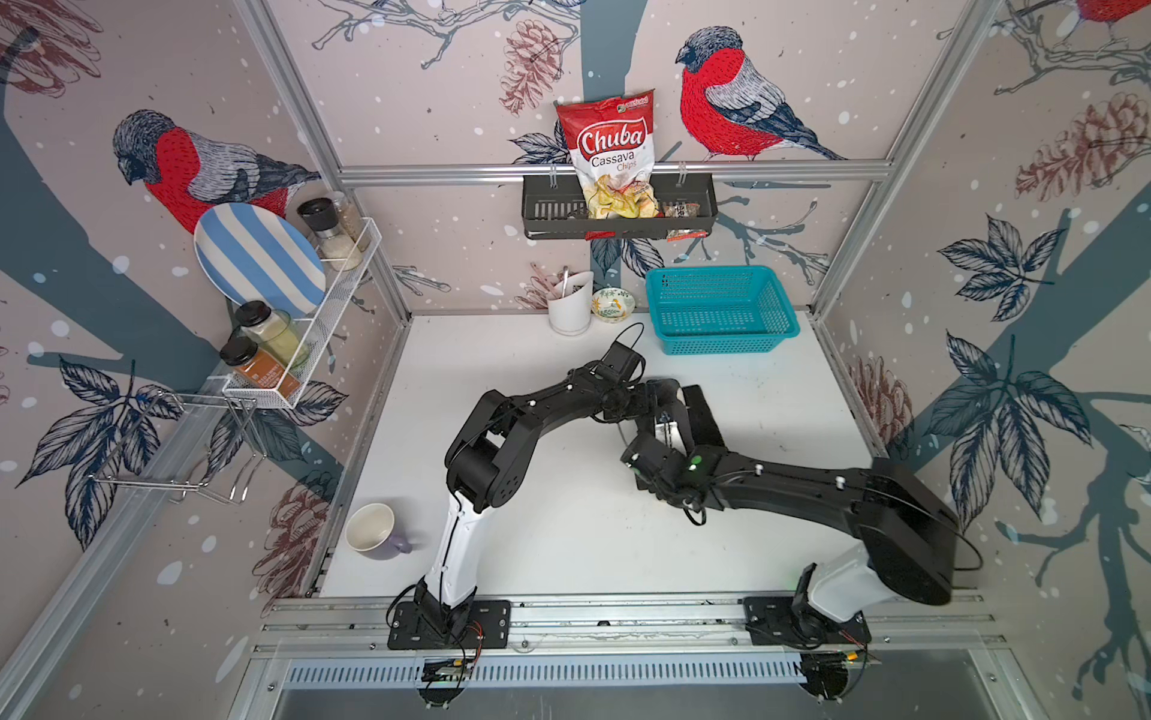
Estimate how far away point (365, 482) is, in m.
0.928
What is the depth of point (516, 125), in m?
0.903
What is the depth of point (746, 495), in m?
0.554
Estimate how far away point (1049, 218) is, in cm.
64.0
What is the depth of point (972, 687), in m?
0.710
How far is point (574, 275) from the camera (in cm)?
115.0
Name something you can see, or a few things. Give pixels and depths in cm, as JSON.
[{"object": "black-lid spice jar", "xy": [319, 216], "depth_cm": 79.9}, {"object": "white wire spice rack", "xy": [276, 371], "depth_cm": 64.4}, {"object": "green spice jar", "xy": [273, 330], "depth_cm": 65.8}, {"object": "teal plastic basket", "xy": [694, 309], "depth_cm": 123.7}, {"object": "red Chuba chips bag", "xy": [609, 137], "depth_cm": 80.7}, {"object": "blue striped plate", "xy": [246, 253], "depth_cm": 71.1}]
